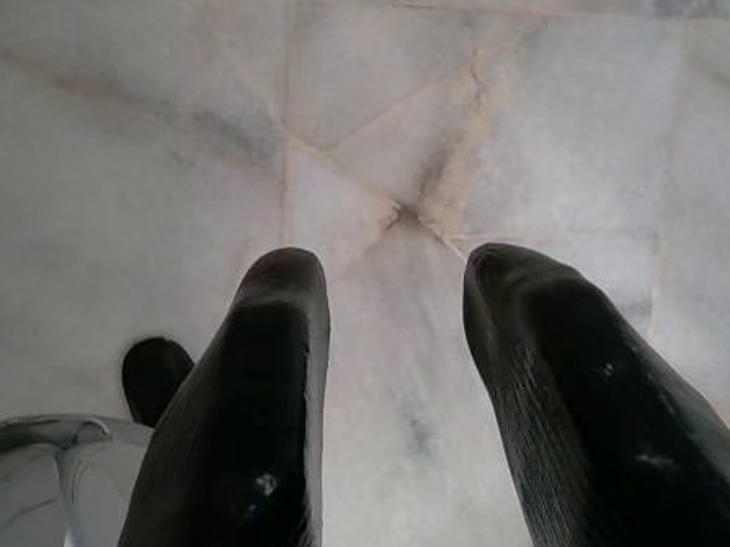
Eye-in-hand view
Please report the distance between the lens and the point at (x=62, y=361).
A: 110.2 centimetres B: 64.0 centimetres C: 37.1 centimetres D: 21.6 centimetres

B

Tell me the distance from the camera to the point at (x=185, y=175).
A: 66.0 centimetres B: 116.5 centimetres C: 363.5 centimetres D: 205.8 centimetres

A

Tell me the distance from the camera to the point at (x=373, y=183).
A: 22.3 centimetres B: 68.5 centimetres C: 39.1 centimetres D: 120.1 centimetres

B

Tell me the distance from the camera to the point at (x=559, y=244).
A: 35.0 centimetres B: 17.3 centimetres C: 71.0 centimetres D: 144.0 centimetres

C

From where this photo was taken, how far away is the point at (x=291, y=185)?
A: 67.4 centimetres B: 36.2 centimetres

A

